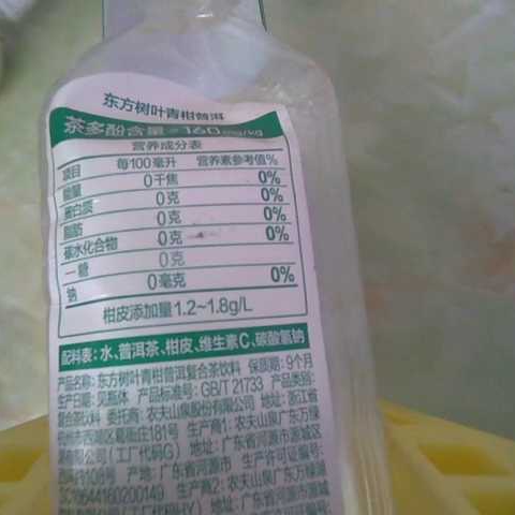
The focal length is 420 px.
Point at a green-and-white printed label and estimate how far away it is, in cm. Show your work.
Location: (191, 392)
Endpoints: (52, 297), (317, 292)
Span in the image = sqrt((317 - 52)^2 + (297 - 292)^2) = 265 px
Real span ≈ 4.2 cm
Distance = focal length * real span / span in the image = 420 * 4.2 / 265 = 6.7 cm
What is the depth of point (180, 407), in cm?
6.1
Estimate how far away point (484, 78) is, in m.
0.170
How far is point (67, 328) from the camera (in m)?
0.062
